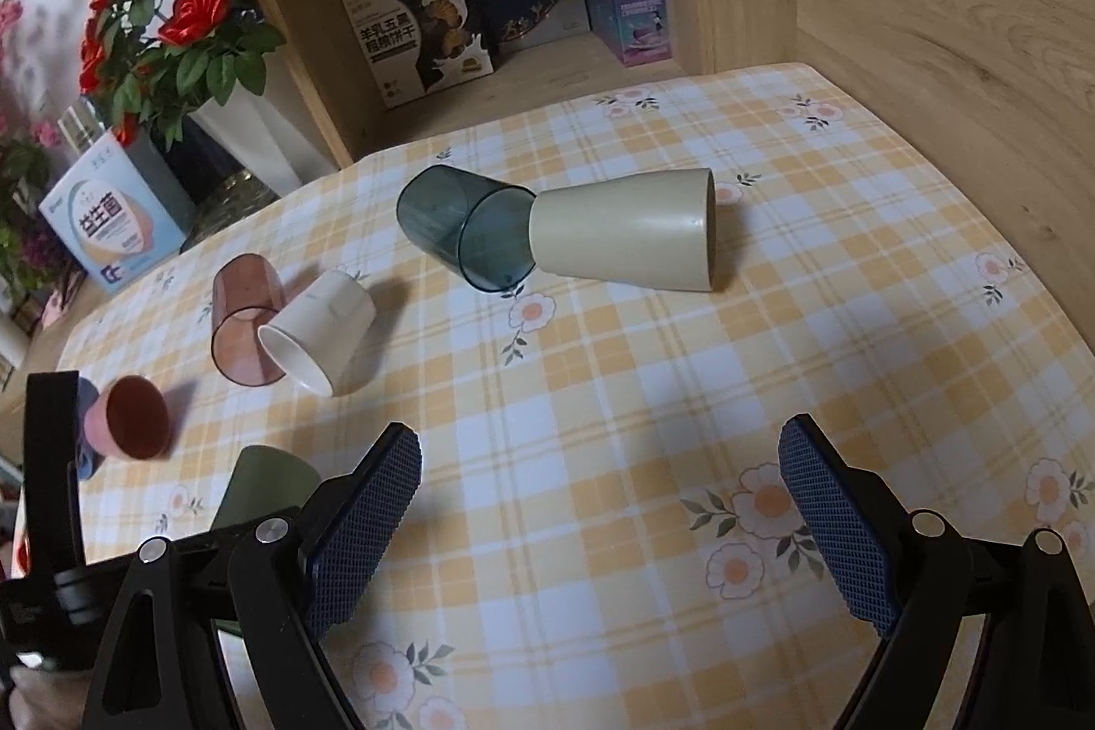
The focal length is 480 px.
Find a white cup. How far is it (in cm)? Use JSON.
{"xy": [314, 333], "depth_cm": 25.2}
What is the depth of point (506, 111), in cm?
54.1
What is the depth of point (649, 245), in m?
0.255
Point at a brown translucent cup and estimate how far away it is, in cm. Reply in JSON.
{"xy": [250, 298], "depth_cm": 27.0}
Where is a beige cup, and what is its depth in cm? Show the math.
Pixel: (644, 228)
Edges: (622, 177), (622, 282)
Span in pixels = 282 - 177 = 105 px
Real span ≈ 6.0 cm
Depth = focal length × real span / span in pixels = 480 × 6.0 / 105 = 27.4 cm
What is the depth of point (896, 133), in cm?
37.3
